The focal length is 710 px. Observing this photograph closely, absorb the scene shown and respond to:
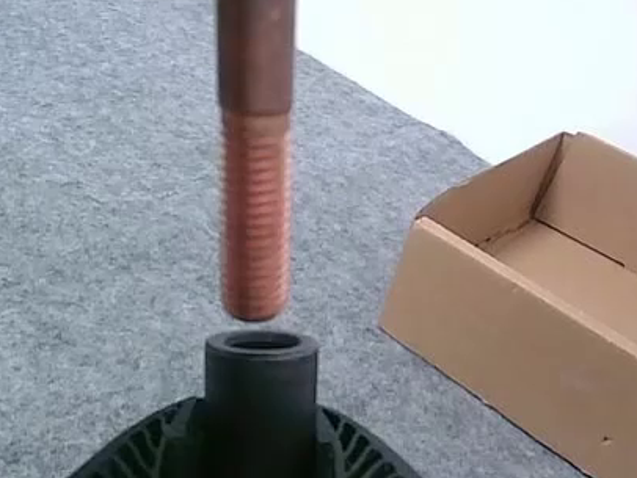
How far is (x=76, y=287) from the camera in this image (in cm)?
33.4

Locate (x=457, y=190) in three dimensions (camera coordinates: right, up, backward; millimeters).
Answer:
(71, 25, -365)

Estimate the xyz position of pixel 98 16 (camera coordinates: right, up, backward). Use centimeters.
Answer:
(-18.5, 18.6, -60.6)

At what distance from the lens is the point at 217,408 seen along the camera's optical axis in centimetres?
11.9

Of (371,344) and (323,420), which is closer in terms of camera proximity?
(323,420)

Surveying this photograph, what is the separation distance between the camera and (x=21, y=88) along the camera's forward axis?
0.477 meters

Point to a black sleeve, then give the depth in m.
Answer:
(261, 376), 0.115 m

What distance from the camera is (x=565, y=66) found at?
19.64 inches

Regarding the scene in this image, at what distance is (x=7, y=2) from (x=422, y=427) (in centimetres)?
49.3

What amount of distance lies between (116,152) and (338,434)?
1.165ft

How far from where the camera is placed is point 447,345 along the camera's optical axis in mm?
335

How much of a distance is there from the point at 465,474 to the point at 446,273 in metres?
0.088

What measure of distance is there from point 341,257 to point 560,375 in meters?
0.143

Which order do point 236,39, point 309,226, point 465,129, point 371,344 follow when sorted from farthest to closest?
point 465,129 > point 309,226 > point 371,344 > point 236,39

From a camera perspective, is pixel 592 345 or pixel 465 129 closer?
pixel 592 345

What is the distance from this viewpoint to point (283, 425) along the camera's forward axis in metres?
0.117

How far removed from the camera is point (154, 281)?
13.71 inches

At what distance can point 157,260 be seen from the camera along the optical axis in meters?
0.361
